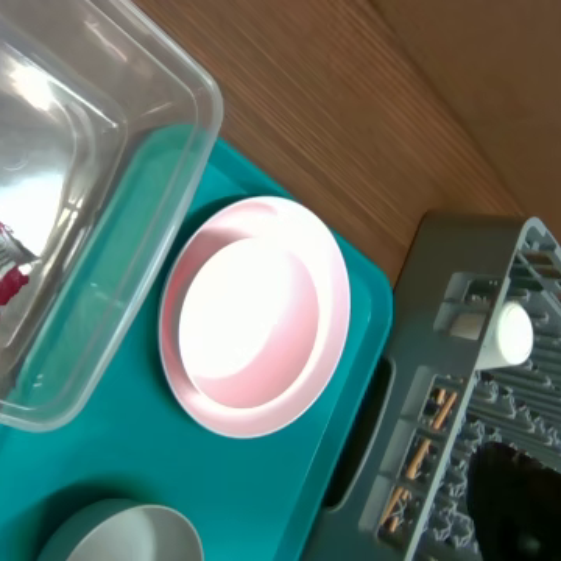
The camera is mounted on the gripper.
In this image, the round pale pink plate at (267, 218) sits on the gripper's right.
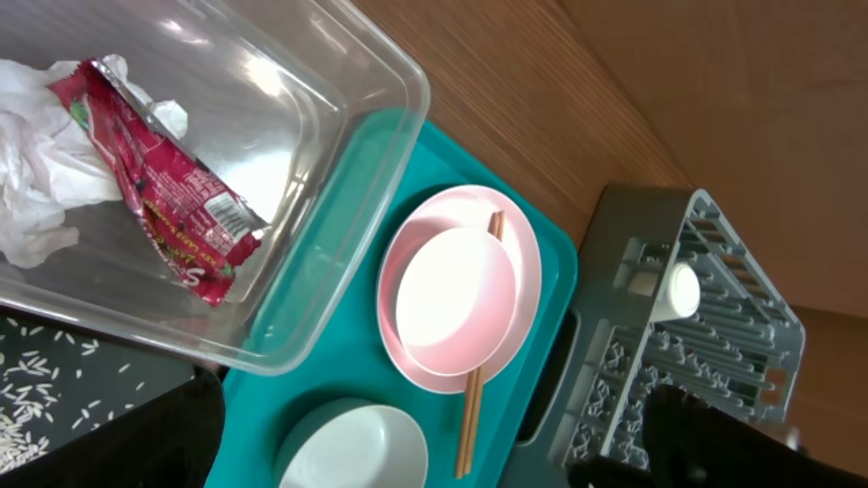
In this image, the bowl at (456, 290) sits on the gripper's right.
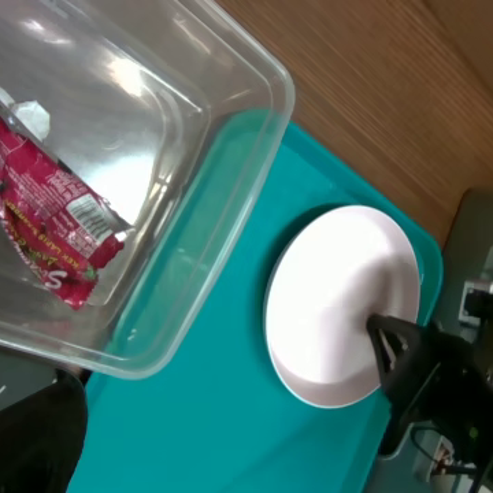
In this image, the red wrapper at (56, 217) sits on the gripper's left.
